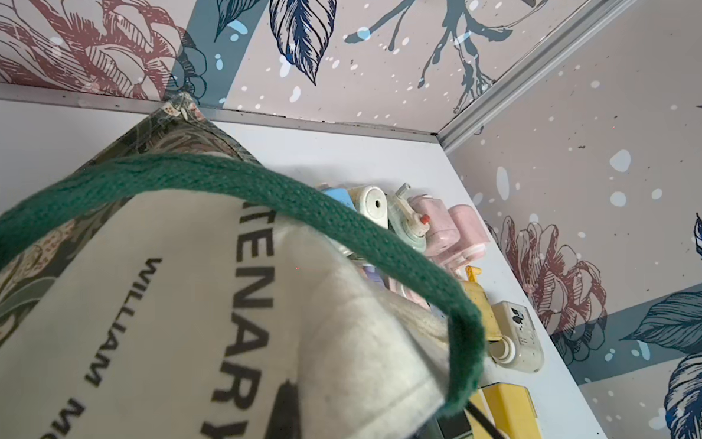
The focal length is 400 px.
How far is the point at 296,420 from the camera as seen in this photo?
7.6cm

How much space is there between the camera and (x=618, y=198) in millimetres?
750

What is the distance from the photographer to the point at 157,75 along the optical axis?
449 mm

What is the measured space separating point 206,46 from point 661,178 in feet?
2.399

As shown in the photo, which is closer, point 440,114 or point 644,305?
point 644,305

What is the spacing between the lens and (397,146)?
2.516 feet

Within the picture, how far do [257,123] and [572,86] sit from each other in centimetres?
59.3

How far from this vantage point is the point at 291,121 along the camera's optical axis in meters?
0.626

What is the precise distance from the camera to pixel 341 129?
69.6cm

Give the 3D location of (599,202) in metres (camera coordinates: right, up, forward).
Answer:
(0.435, 0.033, 0.772)

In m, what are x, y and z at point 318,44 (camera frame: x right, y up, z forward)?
(-0.048, 0.232, 0.540)

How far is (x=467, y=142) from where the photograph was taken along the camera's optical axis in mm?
935

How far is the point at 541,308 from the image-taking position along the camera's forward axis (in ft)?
2.822

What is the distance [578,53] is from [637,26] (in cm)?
8.9

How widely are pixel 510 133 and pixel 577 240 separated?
0.748 ft

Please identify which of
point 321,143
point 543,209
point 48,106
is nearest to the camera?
point 48,106

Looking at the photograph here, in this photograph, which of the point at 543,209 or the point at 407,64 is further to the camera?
the point at 543,209

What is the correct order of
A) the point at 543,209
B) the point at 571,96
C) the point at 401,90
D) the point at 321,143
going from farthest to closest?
the point at 543,209 → the point at 571,96 → the point at 401,90 → the point at 321,143

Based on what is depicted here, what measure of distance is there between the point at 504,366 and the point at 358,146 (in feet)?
1.238

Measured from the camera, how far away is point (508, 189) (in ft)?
2.891

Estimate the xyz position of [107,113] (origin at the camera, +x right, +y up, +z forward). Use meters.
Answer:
(-0.271, 0.110, 0.401)

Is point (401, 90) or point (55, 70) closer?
point (55, 70)

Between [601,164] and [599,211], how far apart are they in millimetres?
79
